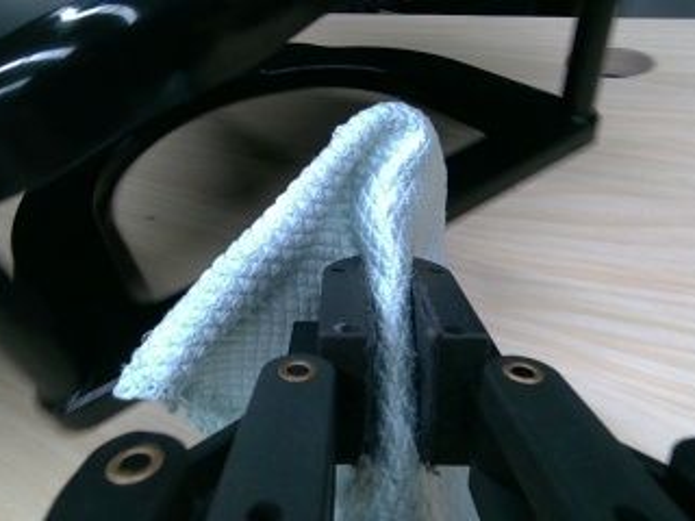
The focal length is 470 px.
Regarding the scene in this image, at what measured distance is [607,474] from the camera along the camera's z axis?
1.94 inches

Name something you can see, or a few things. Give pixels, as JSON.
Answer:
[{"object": "pale waffle-weave cloth", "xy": [311, 270]}]

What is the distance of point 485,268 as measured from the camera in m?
0.185

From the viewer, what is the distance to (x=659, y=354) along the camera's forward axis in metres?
0.149

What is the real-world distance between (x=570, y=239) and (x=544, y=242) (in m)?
0.010

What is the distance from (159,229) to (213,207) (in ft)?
0.093

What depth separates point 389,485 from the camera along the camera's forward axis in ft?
0.248

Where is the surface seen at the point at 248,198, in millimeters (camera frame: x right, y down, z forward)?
(-50, -31, 239)

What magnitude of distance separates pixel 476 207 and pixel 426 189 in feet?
0.345

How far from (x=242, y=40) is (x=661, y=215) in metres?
0.178

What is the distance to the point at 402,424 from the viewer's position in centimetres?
7.8

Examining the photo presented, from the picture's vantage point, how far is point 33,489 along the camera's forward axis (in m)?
0.140

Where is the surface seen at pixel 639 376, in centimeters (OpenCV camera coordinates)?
(8.9, 3.5, 14.5)

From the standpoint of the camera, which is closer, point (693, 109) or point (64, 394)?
point (64, 394)

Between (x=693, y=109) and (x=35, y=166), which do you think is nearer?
(x=35, y=166)

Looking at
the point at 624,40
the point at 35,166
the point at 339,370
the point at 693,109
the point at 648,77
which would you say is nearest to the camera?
the point at 339,370

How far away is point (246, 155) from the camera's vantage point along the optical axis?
27.1 centimetres

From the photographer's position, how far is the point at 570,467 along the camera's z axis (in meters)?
0.050
